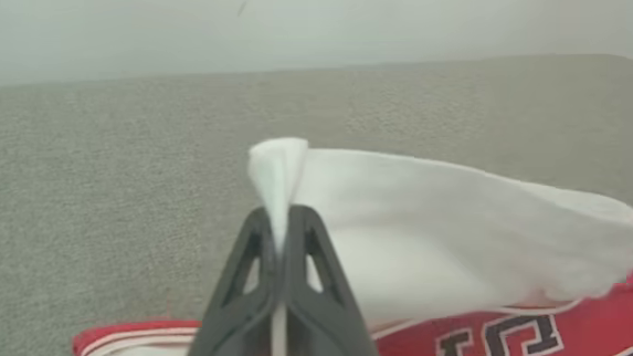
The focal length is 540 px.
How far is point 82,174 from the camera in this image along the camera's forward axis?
0.27 m

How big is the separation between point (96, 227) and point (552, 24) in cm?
72.2

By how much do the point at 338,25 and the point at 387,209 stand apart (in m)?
0.52

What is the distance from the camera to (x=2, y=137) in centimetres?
28.3

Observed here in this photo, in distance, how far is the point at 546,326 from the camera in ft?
0.83

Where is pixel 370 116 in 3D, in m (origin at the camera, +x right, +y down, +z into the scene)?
(0.038, -0.043, 0.388)

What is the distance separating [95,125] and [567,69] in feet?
1.58

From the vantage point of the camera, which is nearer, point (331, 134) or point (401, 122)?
point (331, 134)

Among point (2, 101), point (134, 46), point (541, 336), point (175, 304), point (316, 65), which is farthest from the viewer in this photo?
point (316, 65)

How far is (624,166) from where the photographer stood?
41.0cm

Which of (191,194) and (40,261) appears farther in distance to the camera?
(191,194)

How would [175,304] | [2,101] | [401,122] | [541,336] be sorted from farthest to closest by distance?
[401,122] → [2,101] → [541,336] → [175,304]

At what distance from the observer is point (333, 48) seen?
627 millimetres

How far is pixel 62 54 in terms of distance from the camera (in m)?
0.48

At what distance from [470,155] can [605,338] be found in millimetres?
148

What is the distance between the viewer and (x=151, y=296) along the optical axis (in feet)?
0.71

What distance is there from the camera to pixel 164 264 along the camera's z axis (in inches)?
9.10

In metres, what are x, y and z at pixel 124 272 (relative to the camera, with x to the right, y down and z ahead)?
(-0.083, 0.041, 0.223)

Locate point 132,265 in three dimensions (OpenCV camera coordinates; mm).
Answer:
(-81, 38, 227)

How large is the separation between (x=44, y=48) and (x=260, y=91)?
0.23 meters

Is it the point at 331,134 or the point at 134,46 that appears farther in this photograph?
the point at 134,46

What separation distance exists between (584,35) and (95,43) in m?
0.68

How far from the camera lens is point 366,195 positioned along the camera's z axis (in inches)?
4.77
